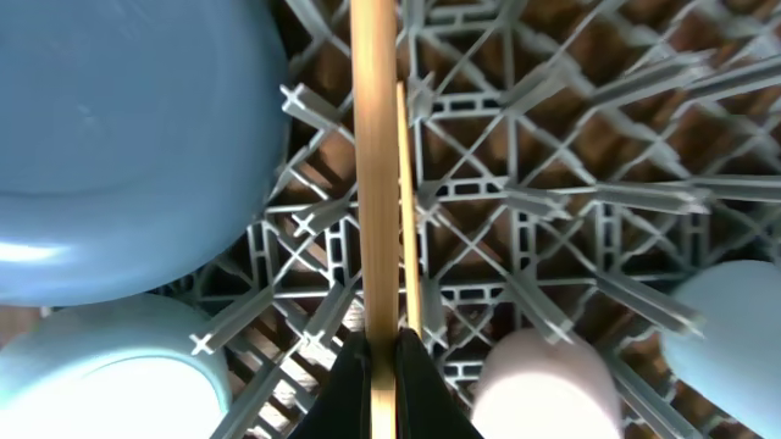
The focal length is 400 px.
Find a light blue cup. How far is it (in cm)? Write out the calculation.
Position in the image: (725, 364)
Edge pixels: (721, 265), (721, 407)
Size in the image = 407 - 265 = 142 px
Real size ≈ 6.8 cm
Depth = focal length × real size / size in the image = 400 × 6.8 / 142 = 19.2 cm
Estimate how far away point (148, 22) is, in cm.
15.4
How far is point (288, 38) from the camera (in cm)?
23.9
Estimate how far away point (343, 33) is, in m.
0.239
